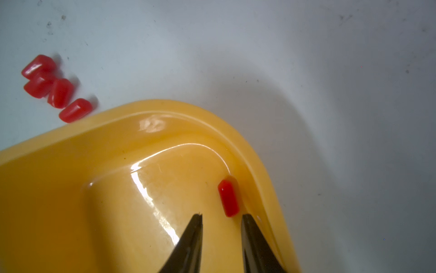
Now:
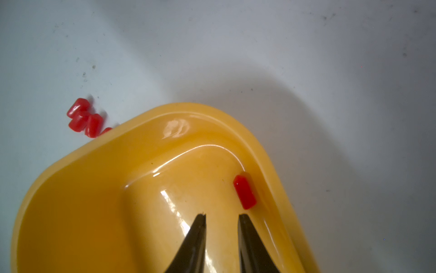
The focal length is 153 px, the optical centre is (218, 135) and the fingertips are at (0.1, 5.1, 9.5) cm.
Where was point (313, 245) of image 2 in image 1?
[297, 248]
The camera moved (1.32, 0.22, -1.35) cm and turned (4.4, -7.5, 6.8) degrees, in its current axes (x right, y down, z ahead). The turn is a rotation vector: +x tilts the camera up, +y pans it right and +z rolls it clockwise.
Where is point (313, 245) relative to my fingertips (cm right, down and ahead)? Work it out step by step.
Match in image 1: (297, 248)
Lens distortion: small
Without the rotation = (297, 248) rotated by (-4.4, 7.5, -6.8) degrees = (347, 266)
Shift in x = 347 − 313 = 34 px
Pixels from centre = 347 − 218 = 129 px
Depth = (focal length × move right − pixels from centre × move ahead) ÷ shift = (153 × 1.32 − 129 × (-1.35)) ÷ 34 = (201.96 − (-174.15)) ÷ 34 = 376.11 ÷ 34 = 11.1 cm
Right of the camera ≈ 6.9 cm
Down from the camera ≈ 7.4 cm
From the fingertips = (right, down, depth) − fingertips = (6.9, 7.4, 11.1) − (0.1, 5.1, 9.5) = (6.8, 2.3, 1.6) cm
Is that point where the fingertips would close? no
